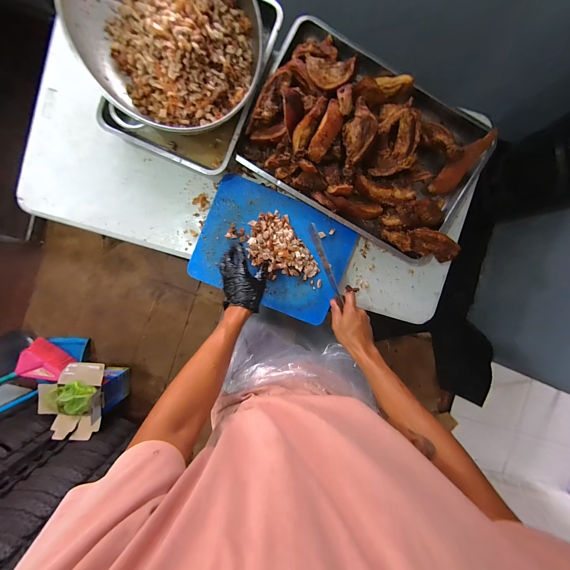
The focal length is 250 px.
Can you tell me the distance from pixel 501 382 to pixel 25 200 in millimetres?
2090

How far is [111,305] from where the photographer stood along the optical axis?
141.5 cm

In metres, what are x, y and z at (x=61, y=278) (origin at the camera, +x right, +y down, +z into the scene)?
(-1.232, -0.038, 1.394)

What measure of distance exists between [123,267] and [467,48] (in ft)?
5.998

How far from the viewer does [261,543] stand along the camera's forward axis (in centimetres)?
18.9

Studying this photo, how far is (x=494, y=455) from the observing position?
1.380 meters

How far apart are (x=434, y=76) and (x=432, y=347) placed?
4.331ft

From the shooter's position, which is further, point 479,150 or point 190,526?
point 479,150

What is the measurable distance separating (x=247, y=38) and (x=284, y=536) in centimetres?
90.1

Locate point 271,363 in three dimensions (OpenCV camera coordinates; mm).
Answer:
(-28, 171, 549)

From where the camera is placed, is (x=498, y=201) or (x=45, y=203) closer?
(x=45, y=203)

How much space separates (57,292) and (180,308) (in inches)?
27.03

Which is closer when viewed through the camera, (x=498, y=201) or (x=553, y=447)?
(x=498, y=201)

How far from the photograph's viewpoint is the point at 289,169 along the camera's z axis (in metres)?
0.663

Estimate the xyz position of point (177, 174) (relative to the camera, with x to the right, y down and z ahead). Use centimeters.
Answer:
(-29.0, -29.7, 68.1)

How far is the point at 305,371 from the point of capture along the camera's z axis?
516 millimetres

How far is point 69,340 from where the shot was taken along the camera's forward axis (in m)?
1.390

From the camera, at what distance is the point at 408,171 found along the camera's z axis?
2.046 feet

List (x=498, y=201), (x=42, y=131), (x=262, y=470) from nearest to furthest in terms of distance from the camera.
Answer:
(x=262, y=470), (x=42, y=131), (x=498, y=201)

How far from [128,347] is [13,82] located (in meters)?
1.372

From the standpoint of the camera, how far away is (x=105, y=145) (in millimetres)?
674

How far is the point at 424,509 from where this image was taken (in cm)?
23.8

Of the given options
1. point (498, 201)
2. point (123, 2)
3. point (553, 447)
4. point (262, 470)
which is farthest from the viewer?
point (553, 447)
